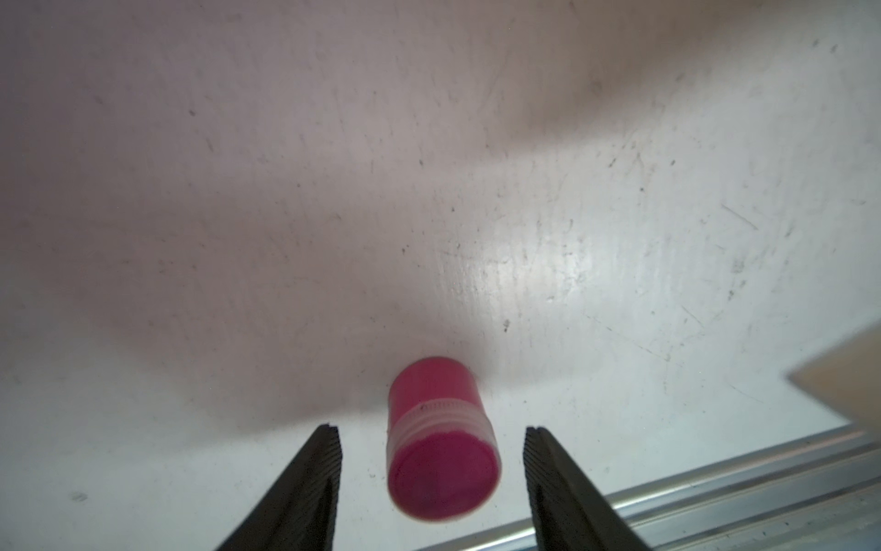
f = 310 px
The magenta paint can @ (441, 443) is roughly three centimetres across.
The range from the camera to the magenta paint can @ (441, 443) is eight centimetres.
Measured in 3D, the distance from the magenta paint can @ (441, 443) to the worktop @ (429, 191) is seven centimetres.
